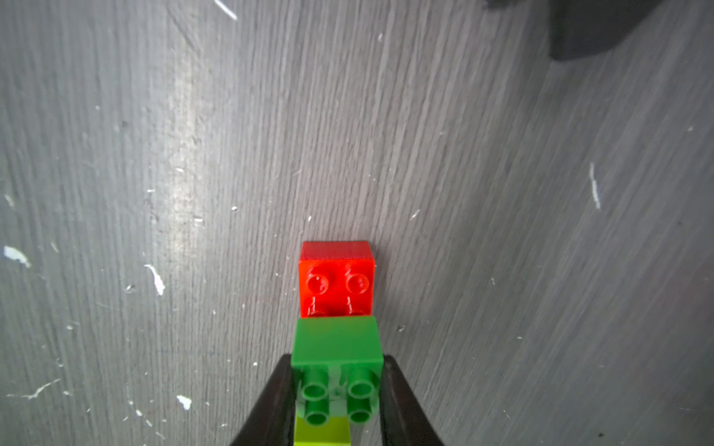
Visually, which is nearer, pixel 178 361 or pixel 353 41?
pixel 353 41

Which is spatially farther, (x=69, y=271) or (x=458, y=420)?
(x=458, y=420)

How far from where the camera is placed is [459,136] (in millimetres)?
109

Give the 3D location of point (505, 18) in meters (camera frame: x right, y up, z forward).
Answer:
(0.062, 0.074, 0.096)

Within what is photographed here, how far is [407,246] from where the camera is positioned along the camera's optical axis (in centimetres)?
12.3

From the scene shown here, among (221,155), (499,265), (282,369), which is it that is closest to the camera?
(282,369)

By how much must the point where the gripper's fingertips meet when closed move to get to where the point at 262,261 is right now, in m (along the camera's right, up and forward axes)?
(-0.041, 0.034, 0.027)

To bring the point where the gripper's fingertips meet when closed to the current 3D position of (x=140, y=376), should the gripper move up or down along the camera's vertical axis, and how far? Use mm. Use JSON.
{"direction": "down", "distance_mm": 28}

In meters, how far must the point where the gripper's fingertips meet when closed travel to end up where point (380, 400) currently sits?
0.016

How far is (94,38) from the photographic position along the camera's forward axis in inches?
3.60

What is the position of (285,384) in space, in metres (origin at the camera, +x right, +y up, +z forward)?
(-0.019, -0.047, 0.079)

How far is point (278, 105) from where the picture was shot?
3.99 inches

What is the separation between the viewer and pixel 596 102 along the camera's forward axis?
10.8 centimetres

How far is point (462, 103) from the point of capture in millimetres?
105

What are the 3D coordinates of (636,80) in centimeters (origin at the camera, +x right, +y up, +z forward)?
(12.3, 5.7, 10.6)

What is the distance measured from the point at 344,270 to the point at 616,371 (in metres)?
0.192

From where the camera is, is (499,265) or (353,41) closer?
(353,41)

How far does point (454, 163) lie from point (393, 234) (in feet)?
0.133

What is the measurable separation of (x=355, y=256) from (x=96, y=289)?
127mm

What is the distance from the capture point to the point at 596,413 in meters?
0.169

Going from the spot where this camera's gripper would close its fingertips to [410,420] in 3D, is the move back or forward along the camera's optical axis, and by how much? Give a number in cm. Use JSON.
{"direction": "back", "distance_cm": 3.0}

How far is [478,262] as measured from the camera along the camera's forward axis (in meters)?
0.128

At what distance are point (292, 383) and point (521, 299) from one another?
0.126 m

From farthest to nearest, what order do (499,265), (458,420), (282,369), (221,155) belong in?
(458,420) → (499,265) → (221,155) → (282,369)

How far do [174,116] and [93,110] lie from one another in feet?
0.101

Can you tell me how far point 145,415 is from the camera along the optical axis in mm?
148

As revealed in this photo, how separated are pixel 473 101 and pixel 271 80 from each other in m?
0.083
